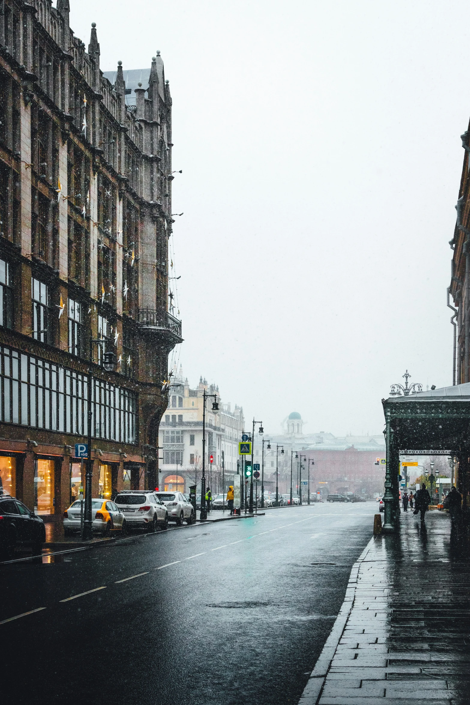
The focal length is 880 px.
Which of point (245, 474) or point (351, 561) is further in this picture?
point (245, 474)

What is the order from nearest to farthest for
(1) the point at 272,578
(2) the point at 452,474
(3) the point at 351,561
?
1. (1) the point at 272,578
2. (3) the point at 351,561
3. (2) the point at 452,474

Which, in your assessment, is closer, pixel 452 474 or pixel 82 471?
pixel 82 471

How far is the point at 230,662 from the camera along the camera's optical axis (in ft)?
30.7

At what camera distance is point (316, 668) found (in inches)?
334

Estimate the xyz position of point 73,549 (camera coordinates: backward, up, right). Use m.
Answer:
(-26.98, -6.07, -4.99)

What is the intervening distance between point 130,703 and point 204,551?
18.3 m

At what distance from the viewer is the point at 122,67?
65000 mm

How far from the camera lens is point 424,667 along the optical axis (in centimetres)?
844

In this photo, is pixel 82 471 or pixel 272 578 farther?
pixel 82 471

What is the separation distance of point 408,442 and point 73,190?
76.2 ft

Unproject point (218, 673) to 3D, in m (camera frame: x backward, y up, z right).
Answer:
(-8.82, -3.23, -0.17)

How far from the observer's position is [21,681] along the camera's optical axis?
841 centimetres

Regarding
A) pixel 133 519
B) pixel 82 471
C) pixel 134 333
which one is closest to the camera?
pixel 133 519

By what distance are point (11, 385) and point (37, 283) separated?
251 inches

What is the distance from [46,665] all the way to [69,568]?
11.9 m

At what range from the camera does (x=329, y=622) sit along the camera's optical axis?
12188 mm

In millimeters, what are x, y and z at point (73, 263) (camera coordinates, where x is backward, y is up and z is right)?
(-48094, 4884, -8846)

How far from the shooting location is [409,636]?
10.2m

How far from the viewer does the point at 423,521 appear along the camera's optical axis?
38062 mm

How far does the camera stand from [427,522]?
43.8 metres

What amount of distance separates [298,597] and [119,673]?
6.69m

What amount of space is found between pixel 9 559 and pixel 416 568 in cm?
1112
